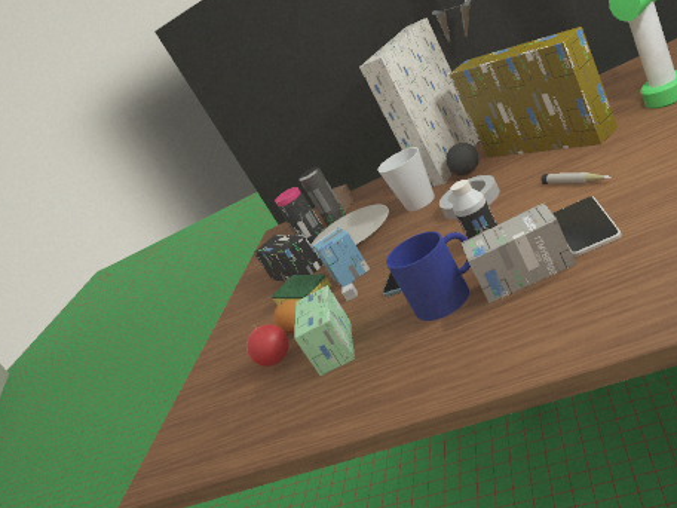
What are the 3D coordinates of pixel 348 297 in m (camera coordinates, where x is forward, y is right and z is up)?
(1.150, 0.017, -0.078)

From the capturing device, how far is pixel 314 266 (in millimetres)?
1343

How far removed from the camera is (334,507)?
208.4cm

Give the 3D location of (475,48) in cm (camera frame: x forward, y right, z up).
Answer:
(158.2, 32.6, 48.6)

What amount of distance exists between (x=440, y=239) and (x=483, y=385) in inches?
9.45

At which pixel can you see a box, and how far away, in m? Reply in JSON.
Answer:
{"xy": [536, 97], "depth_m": 1.199}

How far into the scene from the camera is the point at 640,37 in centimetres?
112.6

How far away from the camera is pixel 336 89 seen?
5.505 feet

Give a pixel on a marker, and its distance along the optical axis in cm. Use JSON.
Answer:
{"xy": [572, 178], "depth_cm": 107.9}

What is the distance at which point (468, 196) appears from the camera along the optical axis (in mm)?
1039

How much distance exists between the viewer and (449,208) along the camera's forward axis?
120.5 cm

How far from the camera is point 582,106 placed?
114.1cm

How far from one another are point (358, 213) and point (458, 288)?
558 mm

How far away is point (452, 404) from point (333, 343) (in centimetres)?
24.2

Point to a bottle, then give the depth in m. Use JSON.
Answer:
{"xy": [471, 210], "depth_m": 1.038}

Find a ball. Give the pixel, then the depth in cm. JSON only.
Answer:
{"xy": [462, 158], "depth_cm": 132.6}

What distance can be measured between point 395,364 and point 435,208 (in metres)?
0.476

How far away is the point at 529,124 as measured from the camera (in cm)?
124.9

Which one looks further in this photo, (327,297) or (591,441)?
(591,441)

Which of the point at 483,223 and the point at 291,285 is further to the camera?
the point at 291,285

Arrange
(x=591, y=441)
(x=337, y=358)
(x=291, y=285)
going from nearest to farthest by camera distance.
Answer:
1. (x=337, y=358)
2. (x=291, y=285)
3. (x=591, y=441)
